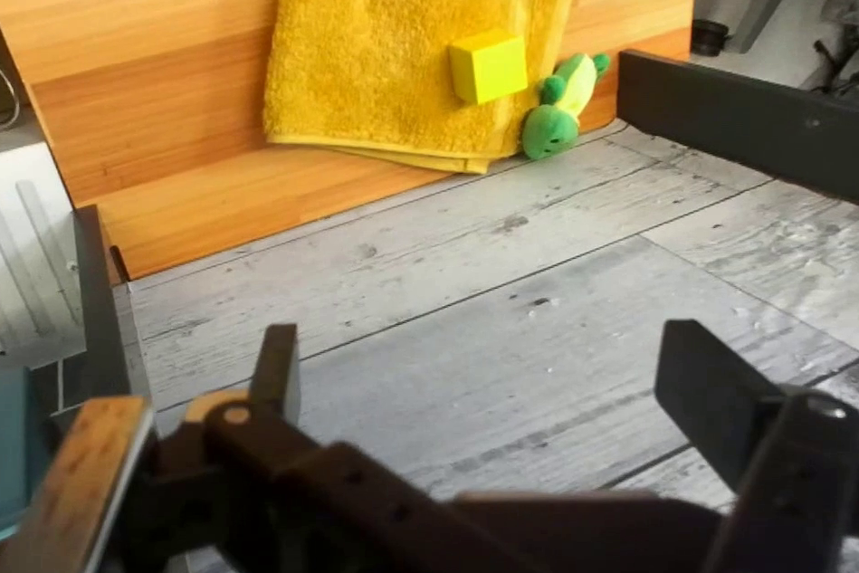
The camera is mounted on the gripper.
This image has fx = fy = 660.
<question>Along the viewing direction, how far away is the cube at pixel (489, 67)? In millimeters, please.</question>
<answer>349</answer>
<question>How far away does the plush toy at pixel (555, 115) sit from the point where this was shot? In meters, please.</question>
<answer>0.386</answer>
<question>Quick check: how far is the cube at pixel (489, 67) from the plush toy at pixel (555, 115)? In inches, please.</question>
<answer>2.4</answer>
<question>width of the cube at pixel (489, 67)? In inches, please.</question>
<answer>1.6</answer>
